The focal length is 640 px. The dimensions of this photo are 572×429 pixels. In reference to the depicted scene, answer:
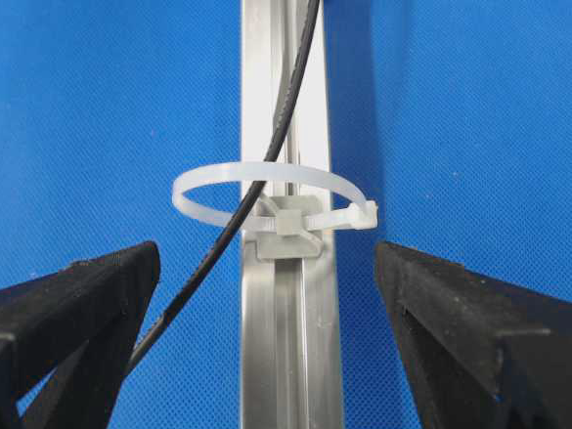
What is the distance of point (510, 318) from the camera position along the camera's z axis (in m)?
0.091

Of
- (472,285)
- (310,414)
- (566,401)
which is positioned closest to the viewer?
(566,401)

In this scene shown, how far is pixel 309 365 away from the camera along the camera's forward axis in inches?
7.31

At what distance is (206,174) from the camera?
148 mm

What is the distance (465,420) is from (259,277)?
0.297ft

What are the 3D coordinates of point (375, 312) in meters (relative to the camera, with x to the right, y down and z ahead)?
(0.030, 0.033, 0.215)

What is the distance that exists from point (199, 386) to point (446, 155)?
12.2 cm

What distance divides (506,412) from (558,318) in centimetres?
1.8

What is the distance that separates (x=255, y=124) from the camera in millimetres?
227

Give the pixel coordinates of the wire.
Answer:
[220,240]

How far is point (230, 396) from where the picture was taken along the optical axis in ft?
0.670

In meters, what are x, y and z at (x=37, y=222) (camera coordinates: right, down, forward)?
(-0.089, 0.003, 0.225)

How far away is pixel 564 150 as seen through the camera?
0.787ft

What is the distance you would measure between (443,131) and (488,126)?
0.017 m

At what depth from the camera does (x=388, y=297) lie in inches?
5.93

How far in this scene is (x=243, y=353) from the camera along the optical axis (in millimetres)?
186

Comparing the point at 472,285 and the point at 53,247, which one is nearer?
the point at 472,285

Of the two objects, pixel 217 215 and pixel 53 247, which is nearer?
pixel 217 215
